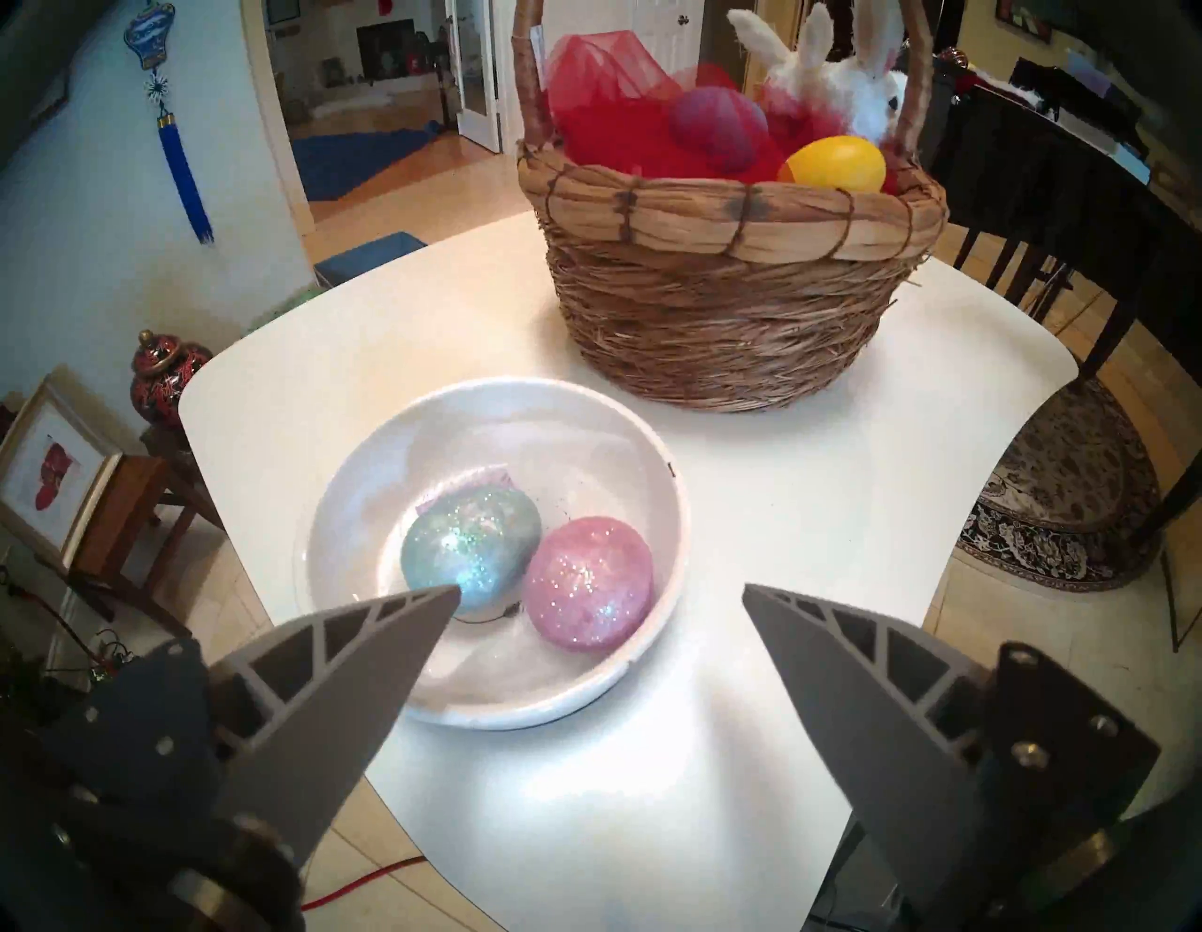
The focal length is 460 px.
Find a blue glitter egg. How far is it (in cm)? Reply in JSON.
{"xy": [473, 541], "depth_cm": 14.7}
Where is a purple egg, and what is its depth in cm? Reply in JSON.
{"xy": [715, 121], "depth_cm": 19.7}
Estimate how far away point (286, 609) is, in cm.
18.3
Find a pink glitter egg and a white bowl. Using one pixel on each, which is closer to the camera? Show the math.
Pink glitter egg: pixel (586, 590), depth ≈ 13.4 cm
White bowl: pixel (569, 445), depth ≈ 20.6 cm
Compare the depths: 13.4 < 20.6
Closer to the camera: pink glitter egg
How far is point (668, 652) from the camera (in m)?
0.178
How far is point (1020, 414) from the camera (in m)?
0.277
